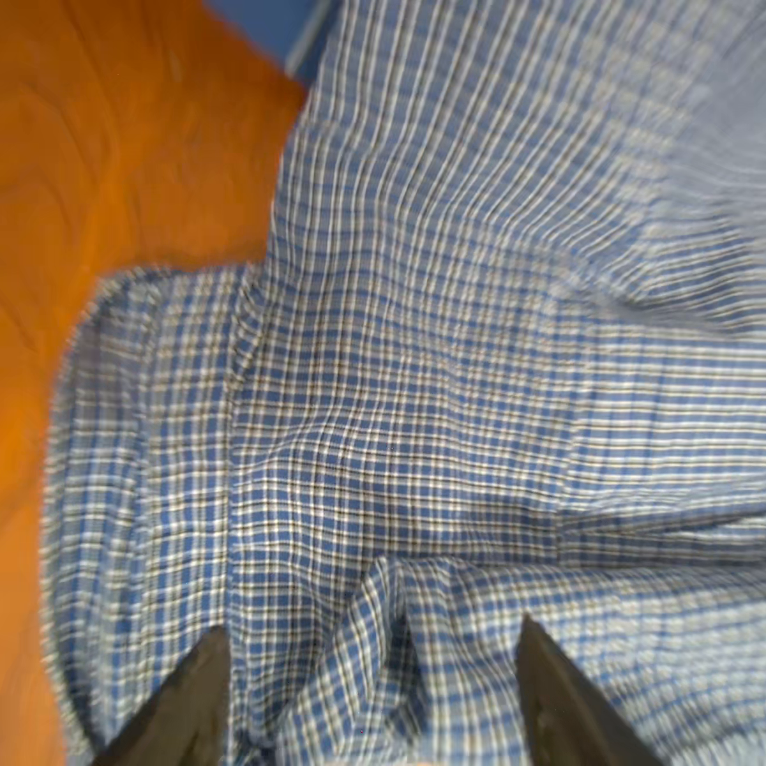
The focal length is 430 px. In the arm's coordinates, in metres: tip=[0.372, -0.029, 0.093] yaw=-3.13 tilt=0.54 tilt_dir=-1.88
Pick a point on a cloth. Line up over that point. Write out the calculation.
Cloth: pixel (592, 376)
Going straight down, the gripper lands at: (338, 546)
Gap right in the picture ≈ 0.105 m
Gap up in the picture ≈ 0.061 m
Picture right, in the arm's axes = (cos(yaw), sin(yaw)) = (cos(-3.13), sin(-3.13)) = (-1.000, -0.012)
Picture up, in the arm's axes = (-sin(yaw), cos(yaw)) = (0.012, -1.000)
Move = gap right * picture right + gap up * picture up = 0.105 * (-1.000, -0.012) + 0.061 * (0.012, -1.000) = (-0.104, -0.062) m
New position = tip + move = (0.372, -0.029) + (-0.104, -0.062) = (0.268, -0.091) m
Length of the move = sqrt((-0.104)^2 + (-0.062)^2) = 0.121 m
Lined up before the move (within 0.02 m)? 0.121 >= 0.02, so no
